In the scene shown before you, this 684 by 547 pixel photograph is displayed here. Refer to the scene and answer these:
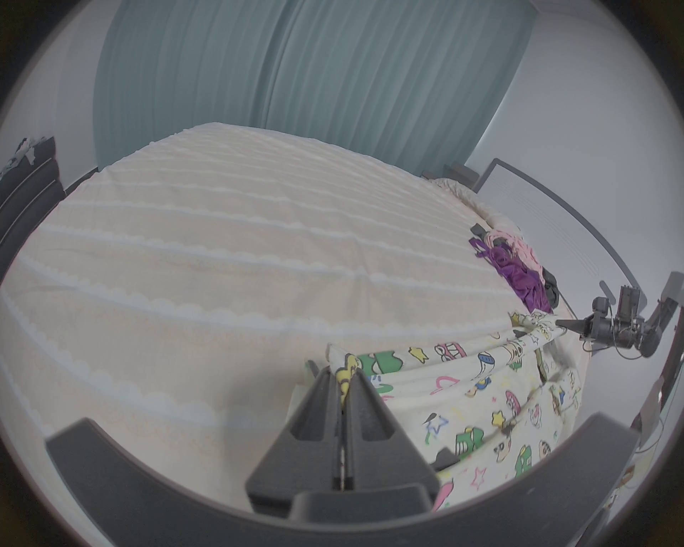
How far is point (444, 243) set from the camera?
42.1 centimetres

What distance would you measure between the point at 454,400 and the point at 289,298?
0.191 metres

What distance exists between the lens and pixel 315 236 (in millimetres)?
259

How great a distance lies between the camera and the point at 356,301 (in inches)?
7.89

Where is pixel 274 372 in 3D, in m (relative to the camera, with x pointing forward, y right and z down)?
(0.124, -0.050, 0.075)

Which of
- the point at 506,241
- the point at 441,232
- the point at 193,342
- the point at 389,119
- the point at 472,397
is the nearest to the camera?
the point at 193,342

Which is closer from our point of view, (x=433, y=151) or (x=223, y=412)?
(x=223, y=412)

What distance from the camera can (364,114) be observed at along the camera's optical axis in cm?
103.0

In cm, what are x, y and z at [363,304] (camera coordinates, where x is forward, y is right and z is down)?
(20.1, 2.5, 3.4)

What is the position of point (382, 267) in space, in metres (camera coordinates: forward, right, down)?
(0.261, 0.059, -0.009)

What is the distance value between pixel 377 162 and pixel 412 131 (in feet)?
2.057

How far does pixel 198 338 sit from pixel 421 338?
0.715 feet

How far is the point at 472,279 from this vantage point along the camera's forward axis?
0.344 metres

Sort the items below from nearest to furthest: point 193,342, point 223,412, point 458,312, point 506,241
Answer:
point 223,412 → point 193,342 → point 458,312 → point 506,241

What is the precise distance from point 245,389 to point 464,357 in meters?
0.213

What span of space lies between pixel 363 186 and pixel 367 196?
0.077 meters

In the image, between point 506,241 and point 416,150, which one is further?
point 416,150

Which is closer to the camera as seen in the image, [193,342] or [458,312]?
[193,342]

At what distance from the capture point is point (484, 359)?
172 mm

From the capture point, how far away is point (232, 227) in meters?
0.218

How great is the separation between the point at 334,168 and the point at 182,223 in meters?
0.493

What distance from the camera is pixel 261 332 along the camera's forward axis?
0.469ft

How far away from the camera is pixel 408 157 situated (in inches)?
51.32
